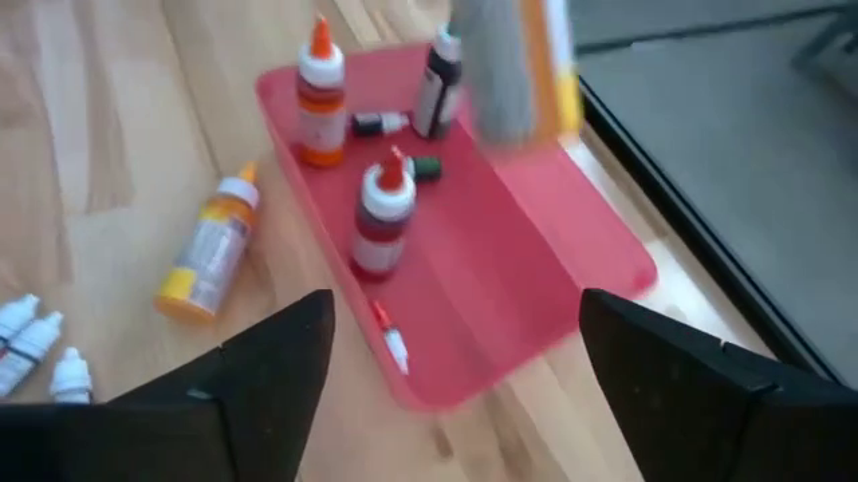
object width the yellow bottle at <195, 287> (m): 0.03
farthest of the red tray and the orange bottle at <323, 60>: red tray
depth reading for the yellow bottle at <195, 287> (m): 0.25
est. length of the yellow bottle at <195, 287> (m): 0.11
